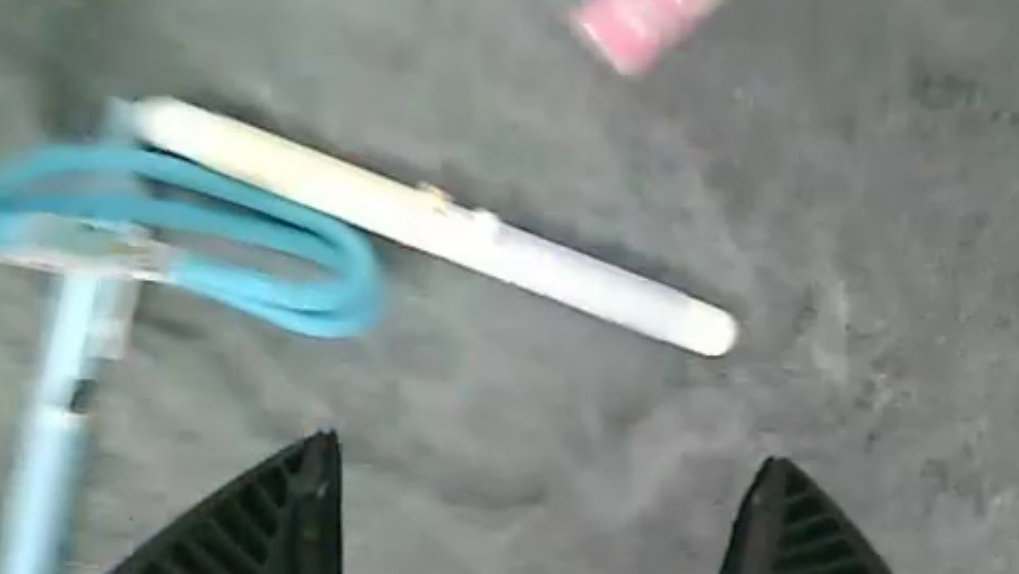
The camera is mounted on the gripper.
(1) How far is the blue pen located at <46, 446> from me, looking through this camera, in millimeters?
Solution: 231 mm
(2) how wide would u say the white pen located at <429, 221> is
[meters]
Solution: 0.015 m
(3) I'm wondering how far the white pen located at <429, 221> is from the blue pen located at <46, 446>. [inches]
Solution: 4.2 in
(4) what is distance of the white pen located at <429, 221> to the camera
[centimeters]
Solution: 22.1 cm
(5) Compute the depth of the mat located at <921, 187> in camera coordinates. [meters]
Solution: 0.226 m
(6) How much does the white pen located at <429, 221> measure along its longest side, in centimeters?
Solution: 15.4 cm
